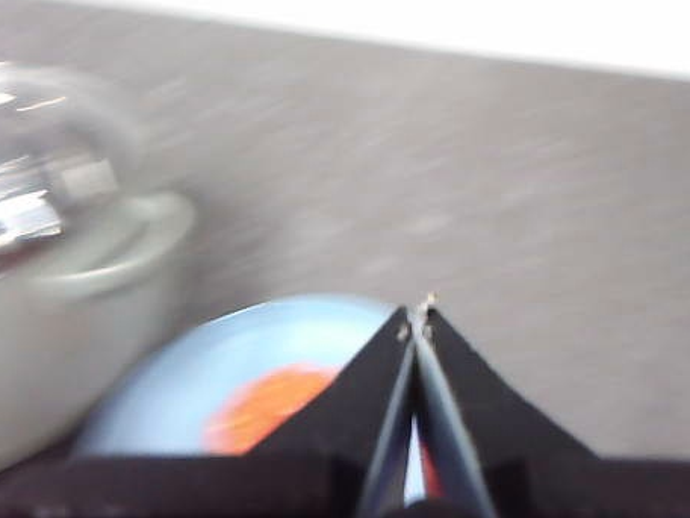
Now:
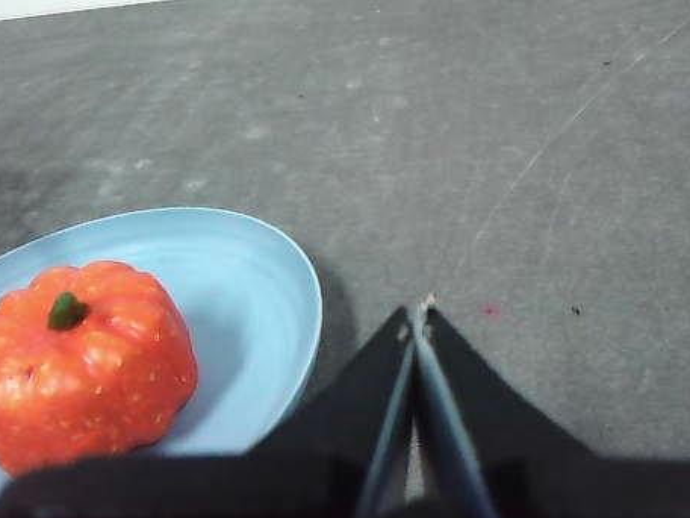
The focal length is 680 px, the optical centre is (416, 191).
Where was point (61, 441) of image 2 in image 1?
hidden
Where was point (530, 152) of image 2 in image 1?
[668, 326]
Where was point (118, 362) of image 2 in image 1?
hidden
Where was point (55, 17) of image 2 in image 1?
[270, 30]
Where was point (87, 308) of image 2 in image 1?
hidden
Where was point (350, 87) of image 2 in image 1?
[518, 197]
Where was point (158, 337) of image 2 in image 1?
hidden
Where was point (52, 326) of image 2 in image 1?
hidden
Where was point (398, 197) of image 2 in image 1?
[547, 339]
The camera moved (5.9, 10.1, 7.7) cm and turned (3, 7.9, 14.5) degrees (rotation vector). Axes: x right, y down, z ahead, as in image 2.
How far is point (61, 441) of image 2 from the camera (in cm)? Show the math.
Match in image 1: hidden, so can't triangulate
Depth ≈ 22.6 cm
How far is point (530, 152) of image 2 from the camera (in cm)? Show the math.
Match in image 1: (668, 326)
Lens distortion: small
With the camera's turn undone = (668, 326) rotated by (-3, -7.9, -14.5) degrees = (597, 303)
Shift in y = 303 - 152 = 151 px
Pixels from centre = 303 - 191 = 112 px
Depth = (focal length × move down - pixels from centre × move ahead) / shift = (680 × 10.1 - 112 × 7.7) / 151 = (6868 - 862.4) / 151 = 6005.6 / 151 = 39.8 cm
